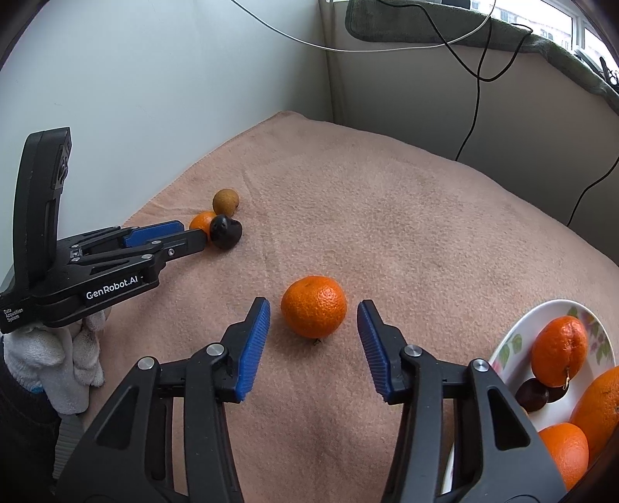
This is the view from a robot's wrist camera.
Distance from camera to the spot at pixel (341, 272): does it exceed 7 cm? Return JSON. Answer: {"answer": true}
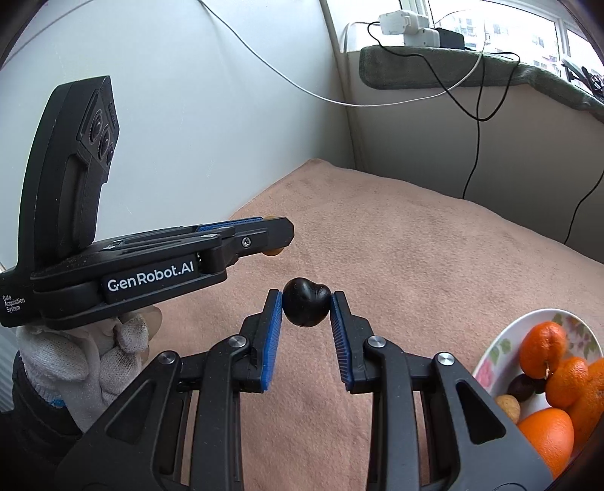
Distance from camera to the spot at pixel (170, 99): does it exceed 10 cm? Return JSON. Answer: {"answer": true}
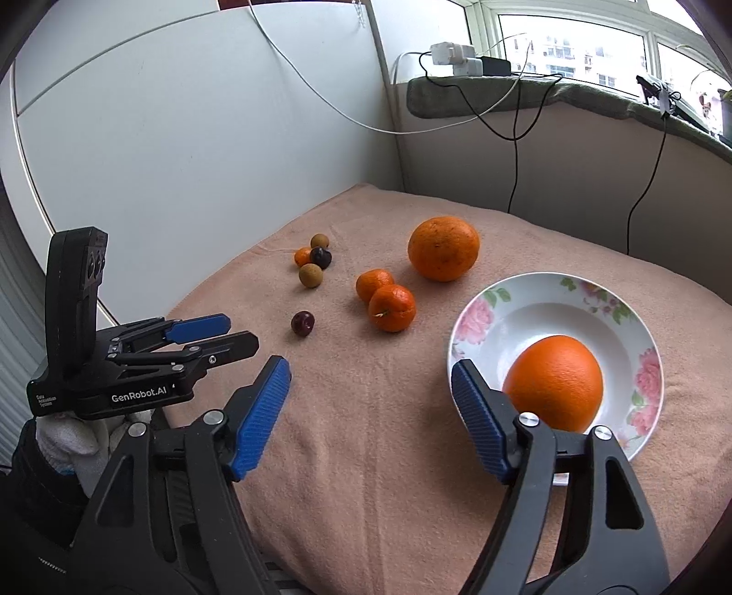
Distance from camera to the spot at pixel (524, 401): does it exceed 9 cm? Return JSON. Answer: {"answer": true}
